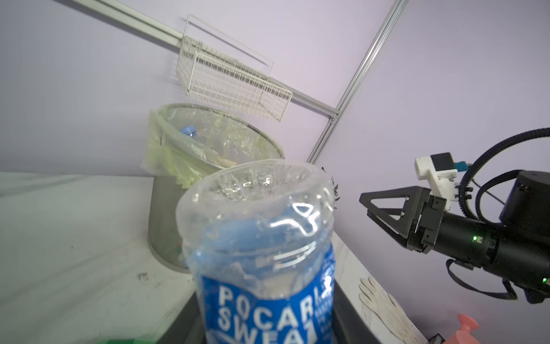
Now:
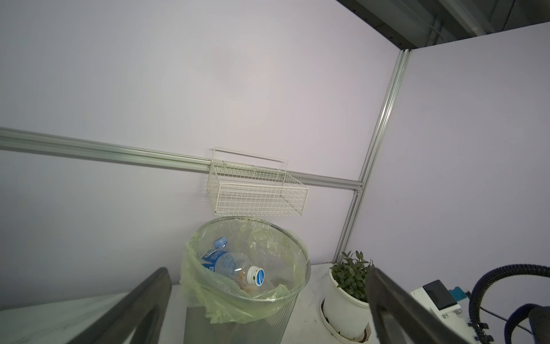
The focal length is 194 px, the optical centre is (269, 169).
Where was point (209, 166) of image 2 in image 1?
[180, 41]
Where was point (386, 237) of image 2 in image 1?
[347, 164]
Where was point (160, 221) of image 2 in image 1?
[116, 100]
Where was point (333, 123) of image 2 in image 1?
[328, 33]
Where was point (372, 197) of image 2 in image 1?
[344, 127]
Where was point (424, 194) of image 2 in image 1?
[392, 127]
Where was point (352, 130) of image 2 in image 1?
[344, 48]
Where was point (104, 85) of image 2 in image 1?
out of view
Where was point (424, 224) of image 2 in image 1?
[383, 155]
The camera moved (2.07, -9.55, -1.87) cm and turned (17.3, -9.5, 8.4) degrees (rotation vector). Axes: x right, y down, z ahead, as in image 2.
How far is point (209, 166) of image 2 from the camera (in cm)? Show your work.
Match in image 1: (180, 41)
Lens distortion: small, but non-square pixels can throw off triangulation
Depth by eye ≈ 57.8 cm
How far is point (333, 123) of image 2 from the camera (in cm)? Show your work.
Match in image 1: (328, 33)
Lens distortion: small, but non-square pixels can throw off triangulation
Depth by eye ≈ 75.2 cm
